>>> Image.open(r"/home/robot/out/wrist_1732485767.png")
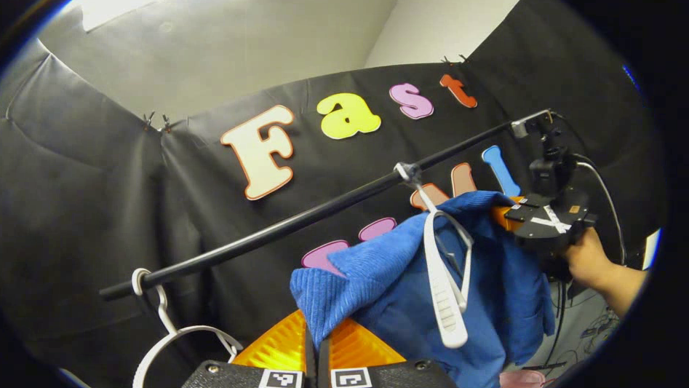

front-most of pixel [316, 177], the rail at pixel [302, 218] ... the rail at pixel [302, 218]
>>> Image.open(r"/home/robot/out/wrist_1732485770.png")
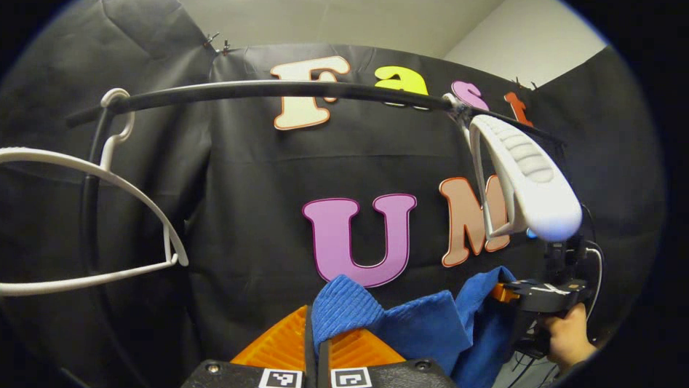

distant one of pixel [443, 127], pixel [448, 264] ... pixel [443, 127]
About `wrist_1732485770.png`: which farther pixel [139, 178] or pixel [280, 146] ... pixel [280, 146]
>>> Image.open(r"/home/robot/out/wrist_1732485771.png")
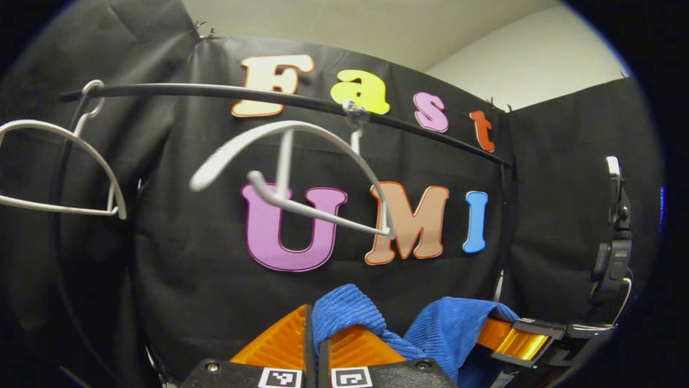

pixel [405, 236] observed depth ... 0.740 meters
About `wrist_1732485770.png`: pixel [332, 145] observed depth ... 0.622 meters
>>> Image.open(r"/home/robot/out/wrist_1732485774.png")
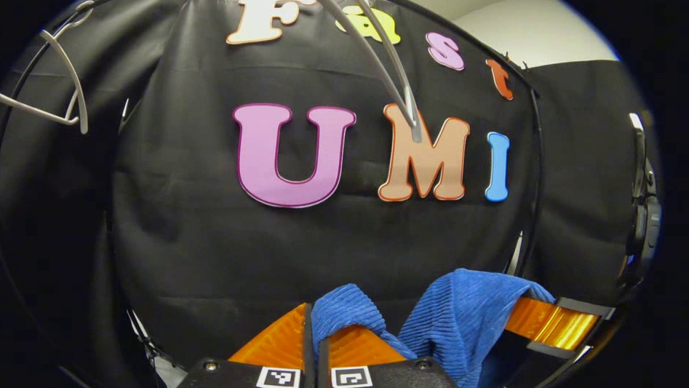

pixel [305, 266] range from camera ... 0.551 meters
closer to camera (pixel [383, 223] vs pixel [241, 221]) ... pixel [241, 221]
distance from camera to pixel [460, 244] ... 0.677 meters
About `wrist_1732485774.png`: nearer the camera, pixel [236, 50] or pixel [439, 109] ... pixel [236, 50]
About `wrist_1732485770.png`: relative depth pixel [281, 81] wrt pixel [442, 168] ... -0.505 meters
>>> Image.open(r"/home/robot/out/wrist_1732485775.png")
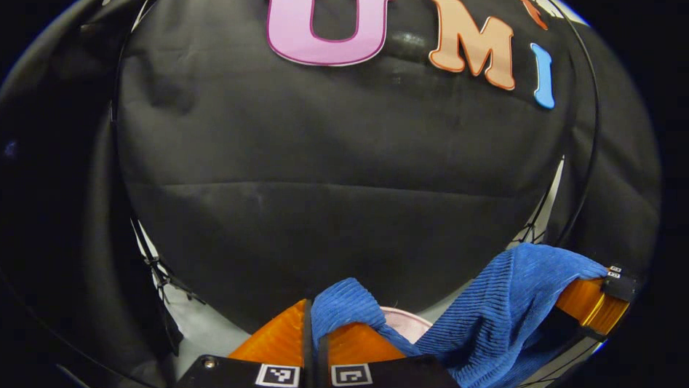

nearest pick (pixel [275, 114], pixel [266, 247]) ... pixel [275, 114]
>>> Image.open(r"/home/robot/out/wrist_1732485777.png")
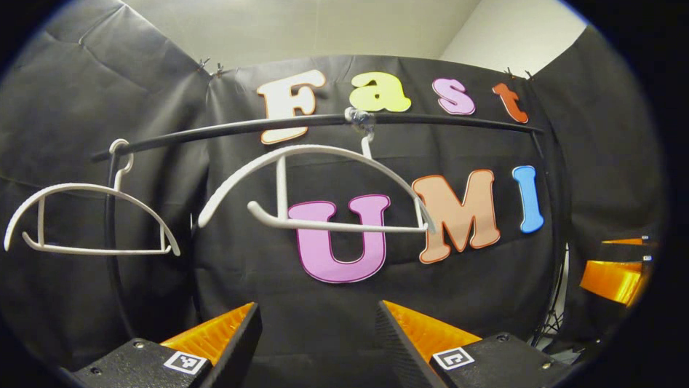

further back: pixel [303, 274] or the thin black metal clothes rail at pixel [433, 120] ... pixel [303, 274]
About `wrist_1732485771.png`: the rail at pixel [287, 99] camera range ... 0.254 meters
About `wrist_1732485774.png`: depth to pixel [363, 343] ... 0.090 meters
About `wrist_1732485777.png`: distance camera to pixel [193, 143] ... 0.625 meters
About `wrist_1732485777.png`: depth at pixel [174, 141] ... 0.243 meters
